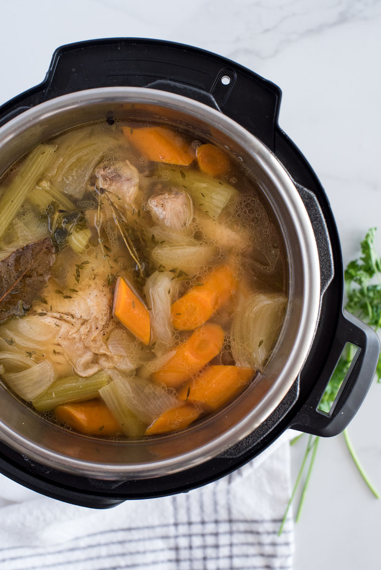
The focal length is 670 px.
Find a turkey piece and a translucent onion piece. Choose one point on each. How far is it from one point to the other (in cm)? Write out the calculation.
Turkey piece: at (171, 208), depth: about 44.6 cm
Translucent onion piece: at (257, 329), depth: about 44.6 cm
Offset across the image: about 9.8 cm
Depth offset = 44.6 - 44.6 = 0.0 cm
Straight-line distance = sqrt(offset across the image^2 + depth offset^2) = sqrt(9.8^2 + 0.0^2) = 9.8 cm
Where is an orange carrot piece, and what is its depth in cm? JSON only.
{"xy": [216, 385], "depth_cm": 44.9}
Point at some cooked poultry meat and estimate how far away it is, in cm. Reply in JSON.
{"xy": [85, 324], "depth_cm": 45.6}
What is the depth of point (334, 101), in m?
0.534
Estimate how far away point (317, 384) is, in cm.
44.6
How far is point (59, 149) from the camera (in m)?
0.447
